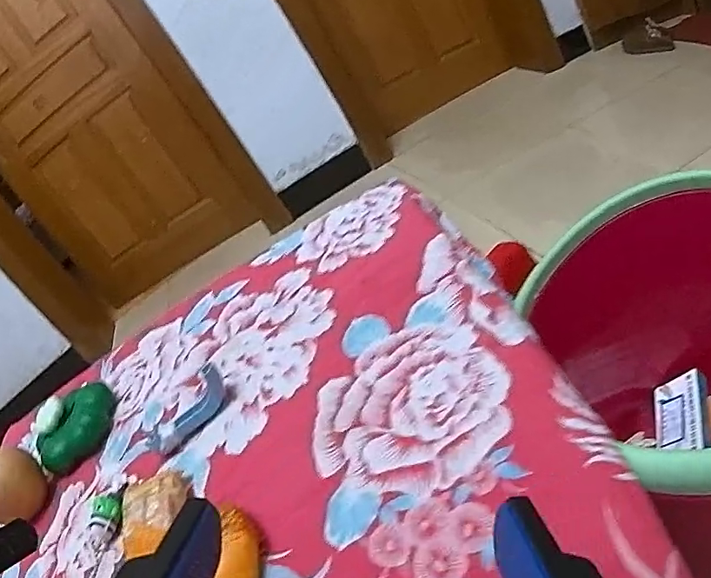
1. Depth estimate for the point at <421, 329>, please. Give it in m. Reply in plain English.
Maybe 0.32 m.
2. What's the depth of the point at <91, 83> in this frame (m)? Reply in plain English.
It's about 1.74 m away.
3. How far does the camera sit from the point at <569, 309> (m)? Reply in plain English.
Roughly 0.38 m from the viewpoint.
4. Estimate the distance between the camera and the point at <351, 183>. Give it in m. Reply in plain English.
It's 1.99 m away.
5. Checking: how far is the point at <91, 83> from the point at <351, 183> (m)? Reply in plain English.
My estimate is 1.08 m.
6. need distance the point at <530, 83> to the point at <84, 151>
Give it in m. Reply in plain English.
Approximately 1.80 m.
